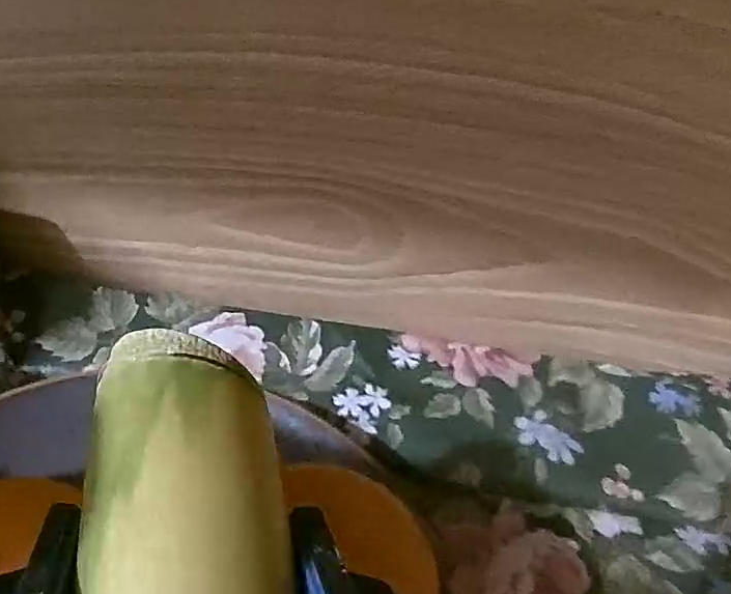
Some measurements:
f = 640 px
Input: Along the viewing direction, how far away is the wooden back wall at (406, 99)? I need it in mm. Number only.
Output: 223
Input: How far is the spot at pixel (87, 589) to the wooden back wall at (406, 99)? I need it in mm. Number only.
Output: 191
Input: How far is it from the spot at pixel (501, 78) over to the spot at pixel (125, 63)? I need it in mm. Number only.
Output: 136
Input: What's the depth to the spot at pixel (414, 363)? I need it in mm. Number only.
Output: 264
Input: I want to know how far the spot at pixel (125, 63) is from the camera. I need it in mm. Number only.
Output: 218
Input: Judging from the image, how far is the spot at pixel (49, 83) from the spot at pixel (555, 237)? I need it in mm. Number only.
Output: 209
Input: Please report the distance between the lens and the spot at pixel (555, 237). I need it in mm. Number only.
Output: 250
